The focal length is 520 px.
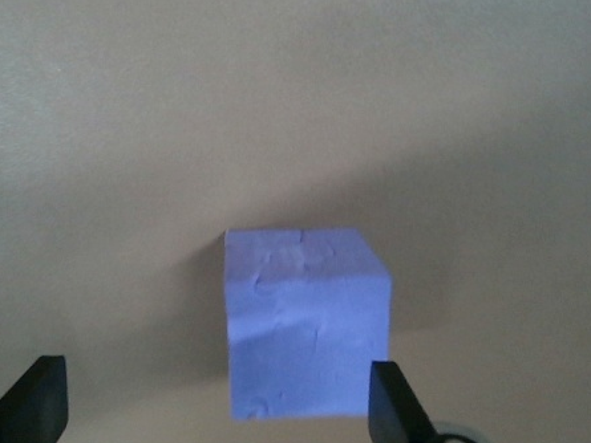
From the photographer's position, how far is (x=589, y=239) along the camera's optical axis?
26.0cm

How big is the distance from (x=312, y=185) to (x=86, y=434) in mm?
177

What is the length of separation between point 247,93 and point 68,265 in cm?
11.9

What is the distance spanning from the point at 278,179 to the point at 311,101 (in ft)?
0.126

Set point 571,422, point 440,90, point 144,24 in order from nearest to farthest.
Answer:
point 144,24
point 440,90
point 571,422

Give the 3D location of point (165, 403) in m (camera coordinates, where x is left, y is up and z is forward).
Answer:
(0.068, -0.094, 0.267)

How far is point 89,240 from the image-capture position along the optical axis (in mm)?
238

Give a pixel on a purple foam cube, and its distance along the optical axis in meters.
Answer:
[307,322], 0.195 meters

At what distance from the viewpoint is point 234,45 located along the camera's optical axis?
21.8cm

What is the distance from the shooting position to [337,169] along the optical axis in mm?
239

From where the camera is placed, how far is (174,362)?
26.0 cm

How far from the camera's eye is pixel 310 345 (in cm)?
19.8

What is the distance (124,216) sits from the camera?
0.236 metres

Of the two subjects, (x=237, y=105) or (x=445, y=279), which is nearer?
(x=237, y=105)

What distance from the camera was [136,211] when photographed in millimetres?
236

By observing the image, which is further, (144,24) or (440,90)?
(440,90)

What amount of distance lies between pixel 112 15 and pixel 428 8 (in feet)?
0.446

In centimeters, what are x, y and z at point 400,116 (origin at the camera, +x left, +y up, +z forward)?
(-4.7, 4.8, 23.4)
